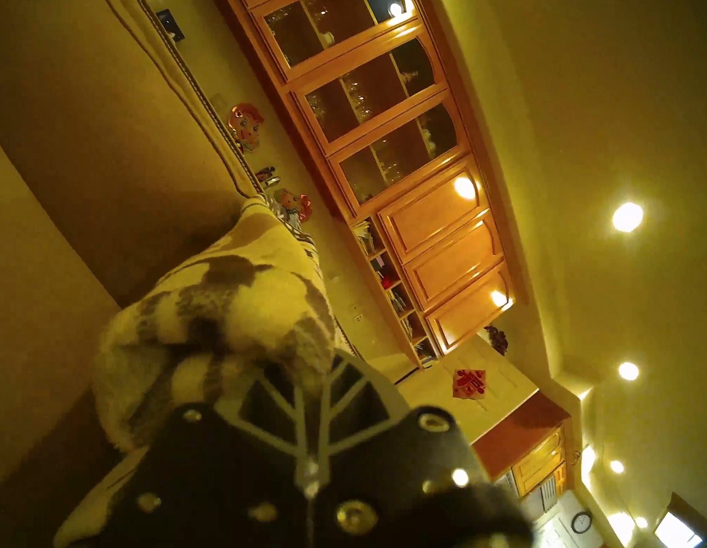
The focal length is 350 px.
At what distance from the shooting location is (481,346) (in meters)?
3.09

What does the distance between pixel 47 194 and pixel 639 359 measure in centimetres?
317.8

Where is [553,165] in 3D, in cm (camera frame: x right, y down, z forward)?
(125.0, -66.0, 207.8)

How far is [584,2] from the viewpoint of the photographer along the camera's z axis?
1320 millimetres

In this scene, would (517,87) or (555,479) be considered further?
(555,479)

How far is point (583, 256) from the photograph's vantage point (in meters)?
2.28

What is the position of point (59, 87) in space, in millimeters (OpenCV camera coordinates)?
(-353, -225, 323)

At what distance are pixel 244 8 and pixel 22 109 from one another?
5.476 ft

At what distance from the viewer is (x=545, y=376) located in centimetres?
321.5

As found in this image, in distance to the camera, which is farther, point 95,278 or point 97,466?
point 95,278

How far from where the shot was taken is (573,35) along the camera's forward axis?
148.0 cm

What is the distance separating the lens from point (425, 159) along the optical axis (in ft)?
7.19

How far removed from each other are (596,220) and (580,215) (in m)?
0.11

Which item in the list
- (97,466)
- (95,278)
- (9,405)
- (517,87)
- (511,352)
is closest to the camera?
(9,405)

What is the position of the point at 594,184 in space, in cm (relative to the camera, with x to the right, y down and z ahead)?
(140.5, -50.3, 190.9)

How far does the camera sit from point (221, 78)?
1.81 metres

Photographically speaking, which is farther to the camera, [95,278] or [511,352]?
[511,352]

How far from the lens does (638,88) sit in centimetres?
137.2

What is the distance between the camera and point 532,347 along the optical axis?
3105 millimetres

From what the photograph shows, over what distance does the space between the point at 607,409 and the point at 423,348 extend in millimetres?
1829

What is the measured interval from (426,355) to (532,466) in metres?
1.93

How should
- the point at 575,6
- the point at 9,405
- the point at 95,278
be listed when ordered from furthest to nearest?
the point at 575,6 → the point at 95,278 → the point at 9,405

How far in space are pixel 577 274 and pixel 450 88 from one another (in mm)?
1566
